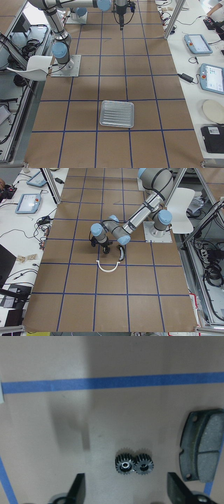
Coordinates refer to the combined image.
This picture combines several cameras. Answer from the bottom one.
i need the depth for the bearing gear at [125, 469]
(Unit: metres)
about 0.178 meters
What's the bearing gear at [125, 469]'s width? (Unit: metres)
about 0.021 meters
